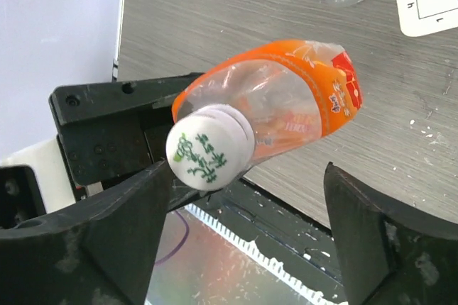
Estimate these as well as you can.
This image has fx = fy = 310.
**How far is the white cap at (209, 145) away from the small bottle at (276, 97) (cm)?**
Approximately 5.2 cm.

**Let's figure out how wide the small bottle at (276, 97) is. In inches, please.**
roughly 2.3 in

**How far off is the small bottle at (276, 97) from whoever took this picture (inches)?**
It's roughly 5.9 in from the lens.

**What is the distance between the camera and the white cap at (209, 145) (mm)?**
Its depth is about 112 mm.

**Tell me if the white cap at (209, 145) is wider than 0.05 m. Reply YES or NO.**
NO

